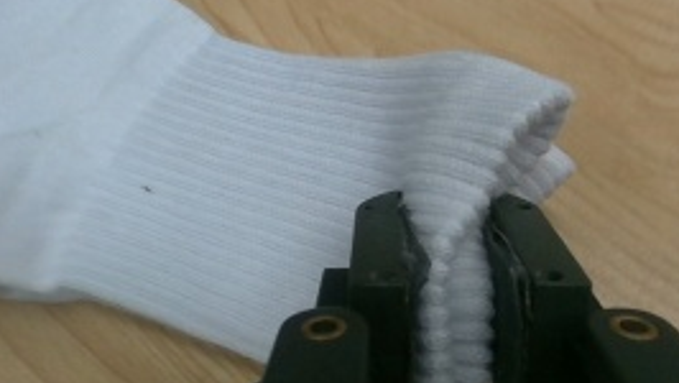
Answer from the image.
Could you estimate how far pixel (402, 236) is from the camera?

0.086m.

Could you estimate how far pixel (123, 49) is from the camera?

0.152m.

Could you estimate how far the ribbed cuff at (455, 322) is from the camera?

0.083m.

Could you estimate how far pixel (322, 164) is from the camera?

0.118m.

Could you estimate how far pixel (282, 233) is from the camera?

0.110m.

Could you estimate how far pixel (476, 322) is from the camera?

0.082m.

